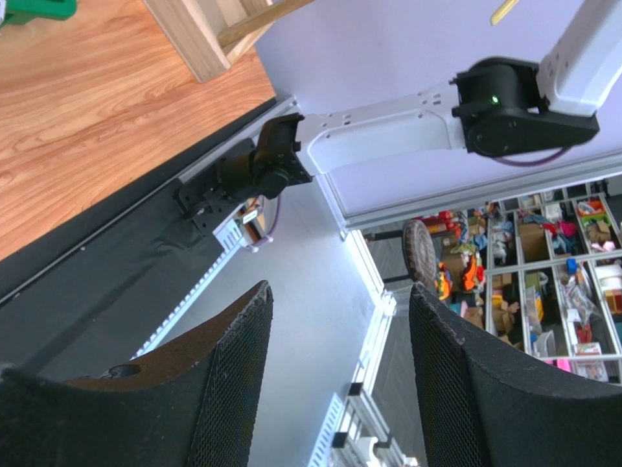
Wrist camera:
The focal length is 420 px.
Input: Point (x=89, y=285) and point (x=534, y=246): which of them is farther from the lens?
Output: point (x=534, y=246)
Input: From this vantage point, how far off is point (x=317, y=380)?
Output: 72.1 centimeters
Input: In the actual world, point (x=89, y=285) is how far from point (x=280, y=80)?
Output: 55.2 centimeters
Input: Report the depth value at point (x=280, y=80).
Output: 82.2 centimeters
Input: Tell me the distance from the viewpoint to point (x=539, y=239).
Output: 498.7 centimeters
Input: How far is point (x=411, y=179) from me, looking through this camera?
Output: 83.8 centimeters
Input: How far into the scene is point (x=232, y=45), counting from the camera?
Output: 65.7 centimeters
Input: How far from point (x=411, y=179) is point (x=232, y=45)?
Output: 41.2 centimeters
